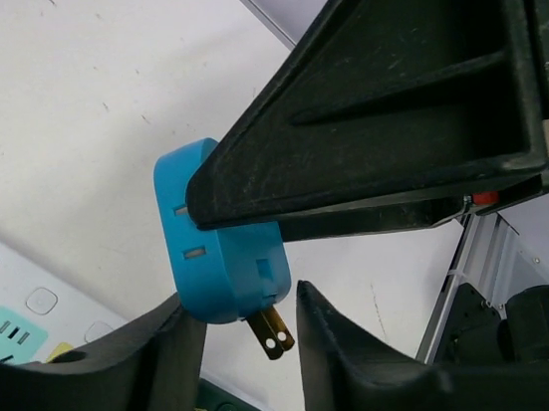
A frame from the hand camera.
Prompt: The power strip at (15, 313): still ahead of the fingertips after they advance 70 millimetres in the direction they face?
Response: No.

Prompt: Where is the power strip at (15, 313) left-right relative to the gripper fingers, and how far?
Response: Left 148 millimetres.

